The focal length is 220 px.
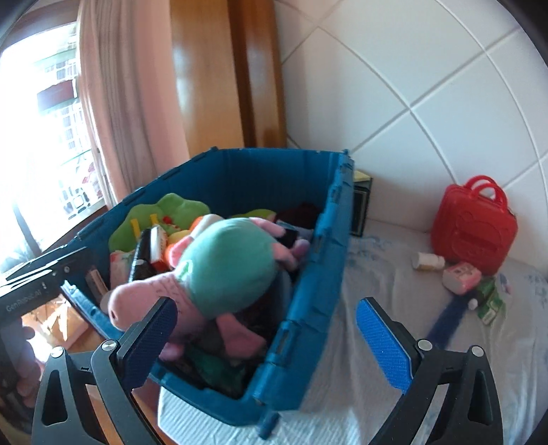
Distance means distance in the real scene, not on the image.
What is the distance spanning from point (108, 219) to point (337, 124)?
72.2 centimetres

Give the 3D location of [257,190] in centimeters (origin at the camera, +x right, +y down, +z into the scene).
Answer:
(-4.9, -9.8, 65.6)

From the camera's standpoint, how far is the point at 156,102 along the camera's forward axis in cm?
100.6

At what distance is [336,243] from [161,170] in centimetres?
137.0

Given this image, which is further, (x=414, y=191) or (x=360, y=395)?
(x=414, y=191)

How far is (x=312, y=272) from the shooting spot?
0.188 meters

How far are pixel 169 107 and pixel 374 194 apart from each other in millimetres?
1128

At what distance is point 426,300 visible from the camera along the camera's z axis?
1.458 feet

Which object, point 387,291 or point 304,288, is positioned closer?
point 304,288

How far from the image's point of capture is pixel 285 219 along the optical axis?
542mm

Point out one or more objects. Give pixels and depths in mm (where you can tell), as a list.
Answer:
- white bedsheet (395, 276): 530 mm
- small white bottle (427, 260): 515 mm
- pig (222, 273): 193 mm
- red toy case (473, 223)
- crate (321, 262): 200 mm
- green packet (490, 301)

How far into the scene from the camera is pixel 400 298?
465 mm

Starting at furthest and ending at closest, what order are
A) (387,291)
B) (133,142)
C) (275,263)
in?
(133,142)
(387,291)
(275,263)

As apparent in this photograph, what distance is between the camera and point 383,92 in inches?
21.40

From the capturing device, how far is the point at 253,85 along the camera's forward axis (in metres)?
0.634

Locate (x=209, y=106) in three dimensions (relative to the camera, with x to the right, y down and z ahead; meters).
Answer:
(-0.234, -0.433, 0.698)

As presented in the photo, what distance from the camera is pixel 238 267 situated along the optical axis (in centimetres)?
19.8

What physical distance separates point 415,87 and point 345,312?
69.8 cm
